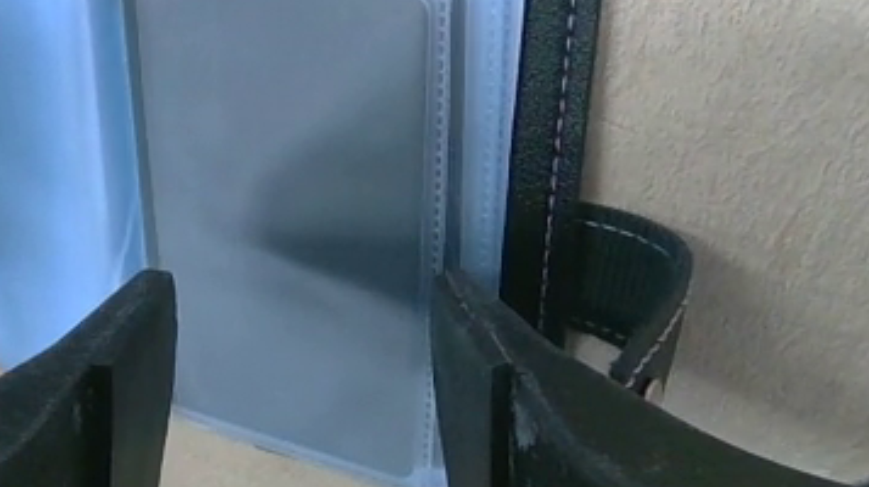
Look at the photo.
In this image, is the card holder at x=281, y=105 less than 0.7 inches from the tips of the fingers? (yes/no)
No
